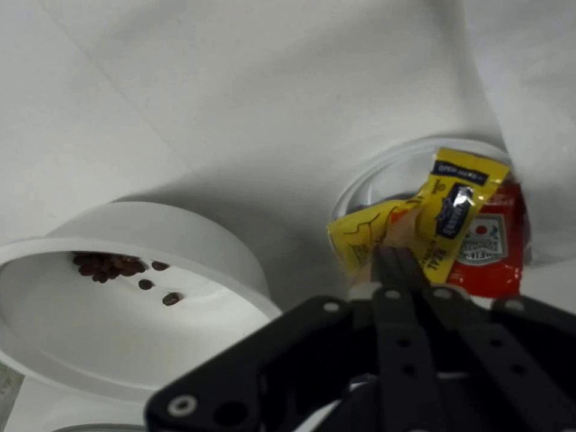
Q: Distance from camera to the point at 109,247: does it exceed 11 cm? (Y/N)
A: Y
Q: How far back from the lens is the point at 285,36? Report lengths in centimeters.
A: 15.6 cm
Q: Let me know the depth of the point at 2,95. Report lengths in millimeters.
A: 185 mm
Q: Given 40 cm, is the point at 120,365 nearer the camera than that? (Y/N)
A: Y
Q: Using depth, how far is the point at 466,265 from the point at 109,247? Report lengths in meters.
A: 0.148 m
